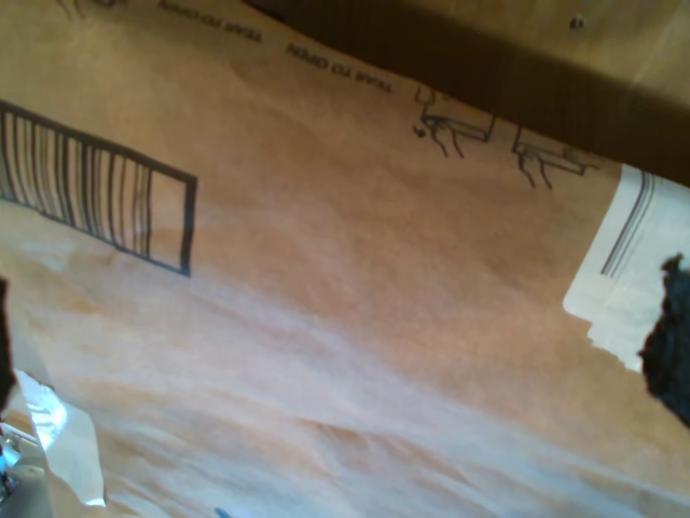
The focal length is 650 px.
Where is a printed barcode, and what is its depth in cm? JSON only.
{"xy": [104, 194], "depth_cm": 18.4}
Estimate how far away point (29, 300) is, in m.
0.268
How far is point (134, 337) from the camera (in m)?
0.253
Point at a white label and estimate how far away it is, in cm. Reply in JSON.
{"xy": [626, 280], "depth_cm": 15.5}
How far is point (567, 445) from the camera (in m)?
0.191
